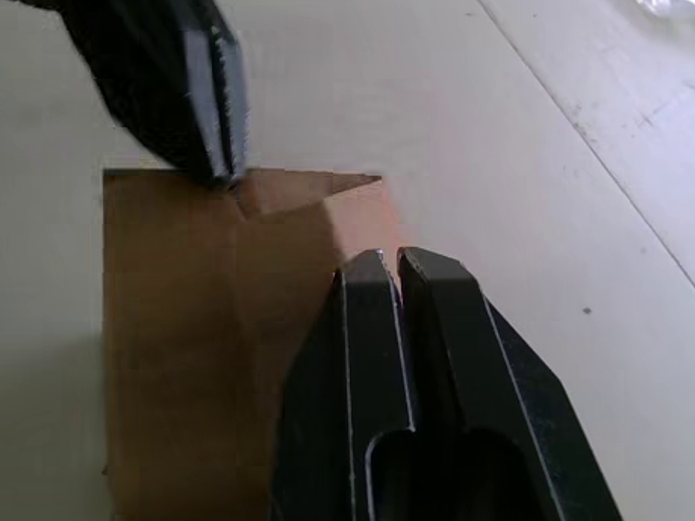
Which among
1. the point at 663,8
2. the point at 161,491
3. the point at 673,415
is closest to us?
the point at 161,491

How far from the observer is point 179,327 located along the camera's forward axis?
0.11 m

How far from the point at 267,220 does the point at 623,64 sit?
0.32 meters

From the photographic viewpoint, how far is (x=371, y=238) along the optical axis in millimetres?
122

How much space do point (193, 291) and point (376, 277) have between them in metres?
0.04

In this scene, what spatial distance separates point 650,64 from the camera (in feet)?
1.18

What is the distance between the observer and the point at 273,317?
105mm

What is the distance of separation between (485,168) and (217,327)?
184 millimetres

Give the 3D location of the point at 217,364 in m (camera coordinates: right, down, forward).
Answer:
(-0.022, 0.018, 0.102)

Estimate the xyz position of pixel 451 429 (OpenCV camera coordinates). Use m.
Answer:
(0.011, 0.018, 0.063)

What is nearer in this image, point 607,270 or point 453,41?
point 607,270

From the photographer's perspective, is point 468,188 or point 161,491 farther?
point 468,188

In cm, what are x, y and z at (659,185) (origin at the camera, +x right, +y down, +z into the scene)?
(15.1, -3.6, 28.7)

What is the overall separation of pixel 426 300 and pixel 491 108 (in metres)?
0.23

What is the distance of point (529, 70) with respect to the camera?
12.60 inches

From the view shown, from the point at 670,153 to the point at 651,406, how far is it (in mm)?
157

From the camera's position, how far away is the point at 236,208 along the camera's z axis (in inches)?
4.68

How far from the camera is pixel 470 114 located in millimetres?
283

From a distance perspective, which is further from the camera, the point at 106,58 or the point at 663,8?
the point at 663,8

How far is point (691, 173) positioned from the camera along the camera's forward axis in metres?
0.30

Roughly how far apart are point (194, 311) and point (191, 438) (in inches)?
0.92

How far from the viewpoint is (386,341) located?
7.0 cm

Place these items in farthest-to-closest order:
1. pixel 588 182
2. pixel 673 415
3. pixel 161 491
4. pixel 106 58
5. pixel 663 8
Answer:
pixel 663 8, pixel 588 182, pixel 673 415, pixel 106 58, pixel 161 491
